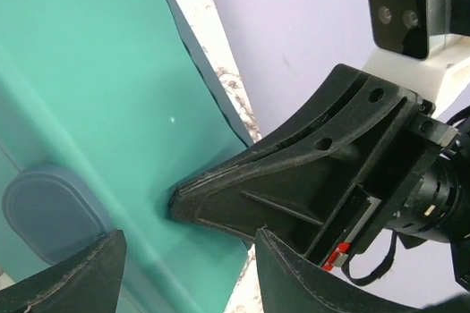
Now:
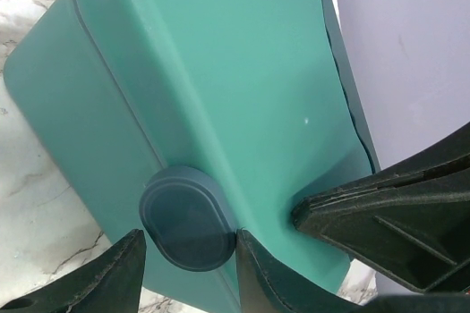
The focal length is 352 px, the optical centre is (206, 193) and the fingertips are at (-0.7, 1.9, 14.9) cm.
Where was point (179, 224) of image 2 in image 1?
[46, 220]
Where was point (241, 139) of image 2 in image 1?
[98, 137]
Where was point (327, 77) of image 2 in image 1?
[191, 82]
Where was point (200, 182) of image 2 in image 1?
[58, 175]
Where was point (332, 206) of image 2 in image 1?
[199, 188]
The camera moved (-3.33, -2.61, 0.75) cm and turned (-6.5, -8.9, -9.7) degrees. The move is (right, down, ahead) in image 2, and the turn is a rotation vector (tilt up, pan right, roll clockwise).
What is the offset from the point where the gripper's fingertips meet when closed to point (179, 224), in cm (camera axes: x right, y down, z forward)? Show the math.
Same point in image 1: (46, 220)
Lens distortion: small
Corrected for the turn = (46, 220) rotated by (6.5, 8.9, 9.7) degrees = (109, 158)
Shift in x = 109 - 179 = -70 px
Pixels from centre = 109 - 206 = -97 px
Depth = (focal length * move right - pixels from centre * move ahead) / shift = (352 * (-3.33) - (-97) * 0.75) / (-70) = (-1172.16 - (-72.75)) / (-70) = -1099.41 / (-70) = 15.7 cm
Right of the camera = (x - centre x) * depth / focal length = (179 - 206) * 15.7 / 352 = -1.2 cm
Down from the camera = (y - centre y) * depth / focal length = (224 - 193) * 15.7 / 352 = 1.4 cm
From the fingertips = (right, down, depth) - fingertips = (-1.2, 1.4, 15.7) - (-0.7, 1.9, 14.9) = (-0.5, -0.5, 0.8) cm
If I closed now, would that point be between the fingertips? maybe
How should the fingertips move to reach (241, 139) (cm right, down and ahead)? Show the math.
Same point in image 1: (98, 137)
Lens distortion: small
Corrected for the turn = (98, 137) rotated by (6.5, 8.9, 9.7) degrees = (167, 85)
Shift in x = 167 - 241 = -74 px
Pixels from centre = 167 - 206 = -39 px
Depth = (focal length * move right - pixels from centre * move ahead) / shift = (352 * (-3.33) - (-39) * 0.75) / (-74) = (-1172.16 - (-29.25)) / (-74) = -1142.91 / (-74) = 15.4 cm
Right of the camera = (x - centre x) * depth / focal length = (241 - 206) * 15.4 / 352 = 1.5 cm
Down from the camera = (y - centre y) * depth / focal length = (139 - 193) * 15.4 / 352 = -2.4 cm
From the fingertips = (right, down, depth) - fingertips = (1.5, -2.4, 15.4) - (-0.7, 1.9, 14.9) = (2.2, -4.3, 0.5) cm
If I closed now, would that point be between the fingertips? no
